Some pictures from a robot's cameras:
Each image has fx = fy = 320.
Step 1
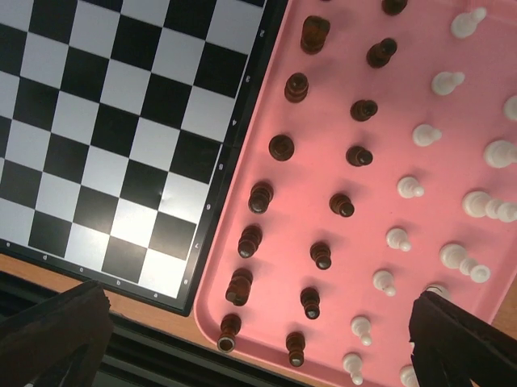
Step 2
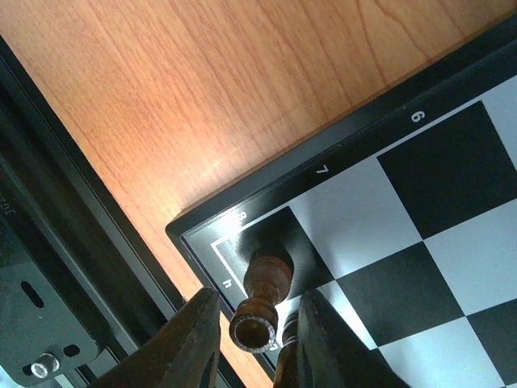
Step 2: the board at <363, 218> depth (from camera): 4 inches.
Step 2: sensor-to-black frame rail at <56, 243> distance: 6 inches.
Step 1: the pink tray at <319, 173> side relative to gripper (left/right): Right.
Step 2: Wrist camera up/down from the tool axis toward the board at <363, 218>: Up.
